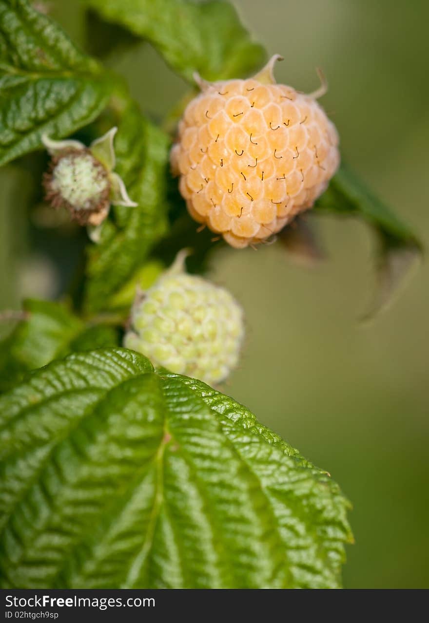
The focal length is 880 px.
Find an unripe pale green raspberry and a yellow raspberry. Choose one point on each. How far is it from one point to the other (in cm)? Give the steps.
Unripe pale green raspberry: pixel (187, 326), depth ≈ 10.8 cm
Yellow raspberry: pixel (253, 156), depth ≈ 9.9 cm
Difference across the image ≈ 2.1 cm
Depth difference = 10.8 − 9.9 = 0.9 cm
Straight-line distance = √(difference across the image² + depth difference²) = √(2.1² + 0.9²) = 2.3 cm
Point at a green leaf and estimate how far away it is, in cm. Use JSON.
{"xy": [130, 221], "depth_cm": 10.9}
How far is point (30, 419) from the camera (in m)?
0.09
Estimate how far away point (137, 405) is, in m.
0.09
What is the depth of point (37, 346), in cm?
11.1
